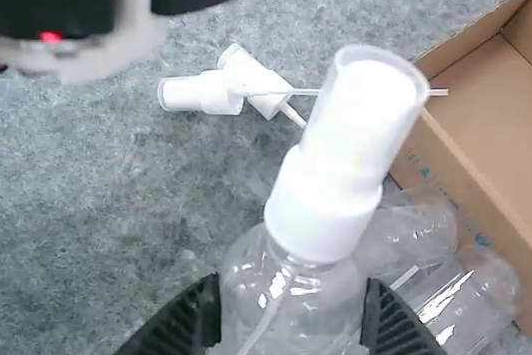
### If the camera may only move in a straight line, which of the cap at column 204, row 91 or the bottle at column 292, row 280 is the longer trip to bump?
the cap

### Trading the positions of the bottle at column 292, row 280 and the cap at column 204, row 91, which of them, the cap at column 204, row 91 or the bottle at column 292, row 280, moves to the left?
the bottle

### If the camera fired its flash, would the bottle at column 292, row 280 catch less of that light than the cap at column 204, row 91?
no

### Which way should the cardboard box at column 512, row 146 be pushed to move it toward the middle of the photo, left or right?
left

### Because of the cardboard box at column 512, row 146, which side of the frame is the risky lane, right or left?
right

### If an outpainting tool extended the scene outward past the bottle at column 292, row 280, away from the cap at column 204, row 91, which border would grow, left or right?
right

